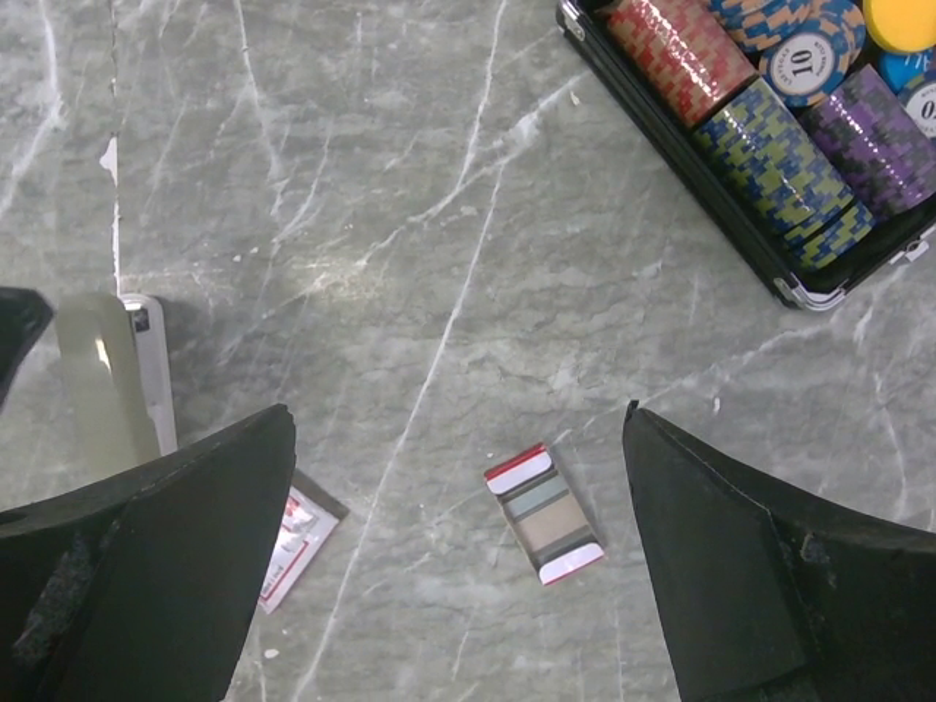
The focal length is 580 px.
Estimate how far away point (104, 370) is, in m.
0.289
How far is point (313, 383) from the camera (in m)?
0.323
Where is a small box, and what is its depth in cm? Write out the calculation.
Location: (547, 519)
Edges: (514, 458), (574, 570)
Size in pixels = sqrt((574 - 514)^2 + (570 - 458)^2) = 127 px
Physical size: about 7.1 cm
Depth = focal length * physical size / size in pixels = 580 * 7.1 / 127 = 32.4 cm
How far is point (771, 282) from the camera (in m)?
0.299
